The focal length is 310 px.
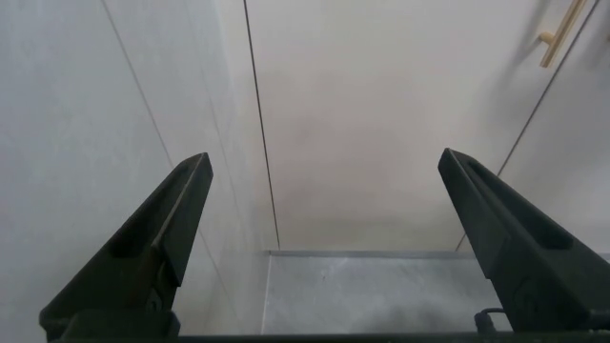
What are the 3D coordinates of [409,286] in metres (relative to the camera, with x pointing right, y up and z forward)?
(0.259, -0.272, 0.753)

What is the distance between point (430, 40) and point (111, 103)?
405mm

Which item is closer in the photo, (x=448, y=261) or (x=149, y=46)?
(x=149, y=46)

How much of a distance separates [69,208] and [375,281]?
0.71 metres

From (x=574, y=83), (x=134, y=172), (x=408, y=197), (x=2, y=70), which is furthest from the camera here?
(x=408, y=197)

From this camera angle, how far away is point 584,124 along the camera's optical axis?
0.52 m

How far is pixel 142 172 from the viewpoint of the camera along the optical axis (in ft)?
0.75

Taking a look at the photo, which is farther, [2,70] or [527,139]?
[527,139]

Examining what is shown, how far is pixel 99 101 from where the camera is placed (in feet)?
0.60

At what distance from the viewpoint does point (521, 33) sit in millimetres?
419

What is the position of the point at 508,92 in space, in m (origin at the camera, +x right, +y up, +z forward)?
(0.323, 0.130, 0.482)

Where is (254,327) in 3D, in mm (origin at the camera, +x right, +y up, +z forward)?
(-97, -303, 611)

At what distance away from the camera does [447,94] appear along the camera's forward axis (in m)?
0.48

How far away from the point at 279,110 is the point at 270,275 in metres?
0.43

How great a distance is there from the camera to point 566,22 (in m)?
0.38

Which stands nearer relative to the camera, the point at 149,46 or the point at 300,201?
the point at 149,46

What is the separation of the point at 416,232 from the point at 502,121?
328mm

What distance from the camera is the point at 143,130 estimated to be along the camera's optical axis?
9.03 inches

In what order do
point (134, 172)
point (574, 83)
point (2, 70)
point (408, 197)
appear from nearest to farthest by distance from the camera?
point (2, 70)
point (134, 172)
point (574, 83)
point (408, 197)

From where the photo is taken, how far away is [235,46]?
44.0cm

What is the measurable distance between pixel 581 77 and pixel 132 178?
616mm

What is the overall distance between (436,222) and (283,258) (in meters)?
0.38

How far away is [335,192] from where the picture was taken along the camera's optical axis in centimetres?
65.2
